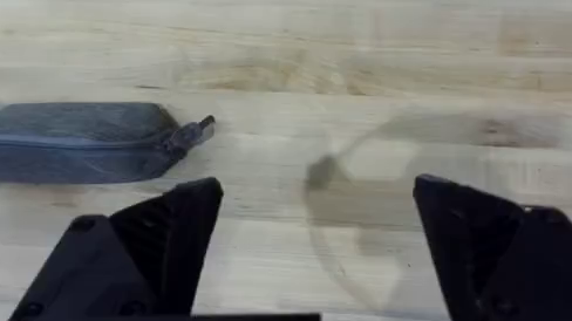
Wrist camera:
* **d(the surface at column 179, row 172, the bag at pixel column 58, row 142):** 121 mm
* **the bag at pixel column 58, row 142 depth from viewpoint:** 382 mm
* **the surface at column 165, row 125 distance from viewpoint:** 435 mm
* **3D dist the surface at column 499, row 157 to the surface at column 414, row 163:** 84 mm
* **the surface at column 179, row 172 distance from lens:** 465 mm
* **camera range to the surface at column 414, row 163:** 425 mm
* **the surface at column 315, row 293 depth (from camera):** 442 mm
* **the surface at column 144, row 130 depth from viewpoint:** 415 mm
